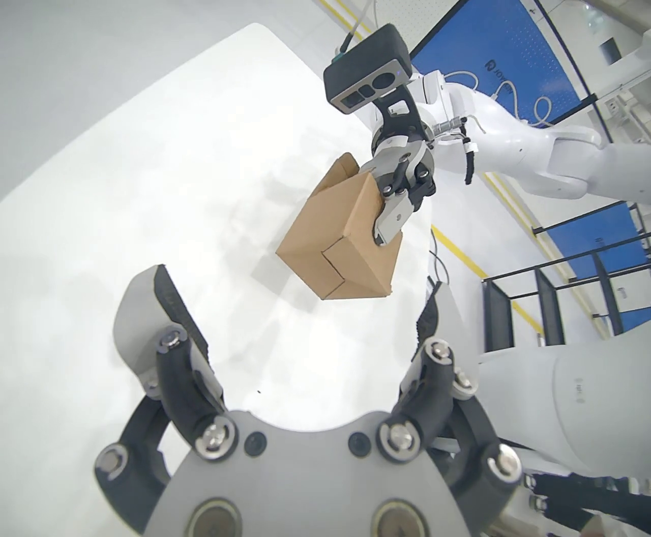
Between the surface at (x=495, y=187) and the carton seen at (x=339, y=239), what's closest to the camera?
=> carton seen at (x=339, y=239)
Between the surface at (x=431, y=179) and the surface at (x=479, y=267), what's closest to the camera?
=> surface at (x=431, y=179)
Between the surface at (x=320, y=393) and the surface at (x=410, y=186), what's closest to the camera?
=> surface at (x=410, y=186)
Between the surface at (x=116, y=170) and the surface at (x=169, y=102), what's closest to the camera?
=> surface at (x=116, y=170)
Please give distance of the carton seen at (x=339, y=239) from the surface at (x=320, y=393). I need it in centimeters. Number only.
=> 22.8
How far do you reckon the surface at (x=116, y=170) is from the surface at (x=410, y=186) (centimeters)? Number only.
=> 30.7
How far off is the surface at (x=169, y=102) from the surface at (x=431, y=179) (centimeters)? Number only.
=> 34.3
